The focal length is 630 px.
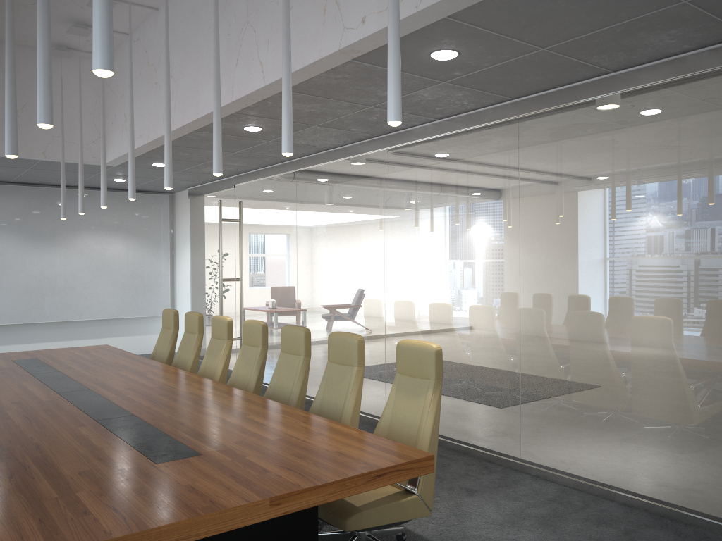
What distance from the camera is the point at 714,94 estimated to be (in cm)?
448

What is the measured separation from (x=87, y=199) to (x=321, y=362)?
20.5 ft

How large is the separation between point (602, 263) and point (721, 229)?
96cm

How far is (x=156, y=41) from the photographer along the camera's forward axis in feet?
24.2

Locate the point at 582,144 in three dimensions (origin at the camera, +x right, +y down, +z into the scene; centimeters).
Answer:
(189, -108, 534)

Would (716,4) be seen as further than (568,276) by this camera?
No

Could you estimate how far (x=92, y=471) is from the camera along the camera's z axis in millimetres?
3250

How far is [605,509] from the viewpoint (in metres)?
4.96

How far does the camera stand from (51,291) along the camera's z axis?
11474 mm

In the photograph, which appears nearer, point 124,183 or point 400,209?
point 400,209

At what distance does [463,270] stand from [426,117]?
5.39ft

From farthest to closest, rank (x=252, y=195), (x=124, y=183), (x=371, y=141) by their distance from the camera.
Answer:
(x=124, y=183) → (x=252, y=195) → (x=371, y=141)

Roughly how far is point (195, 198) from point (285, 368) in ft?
23.2

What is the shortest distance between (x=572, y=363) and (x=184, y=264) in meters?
8.98

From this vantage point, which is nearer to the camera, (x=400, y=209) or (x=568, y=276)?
(x=568, y=276)

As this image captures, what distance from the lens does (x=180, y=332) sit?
41.9 ft

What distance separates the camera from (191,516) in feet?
8.70

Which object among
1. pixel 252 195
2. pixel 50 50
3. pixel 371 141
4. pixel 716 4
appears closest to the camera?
pixel 50 50

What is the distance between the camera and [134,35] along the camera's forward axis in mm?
8039

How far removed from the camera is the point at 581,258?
5.36 meters

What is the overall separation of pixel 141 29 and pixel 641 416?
7.09m

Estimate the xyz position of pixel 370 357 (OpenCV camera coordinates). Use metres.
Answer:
(0.12, 1.07, 7.71)

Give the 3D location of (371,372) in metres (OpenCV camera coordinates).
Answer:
(0.13, 1.26, 7.69)
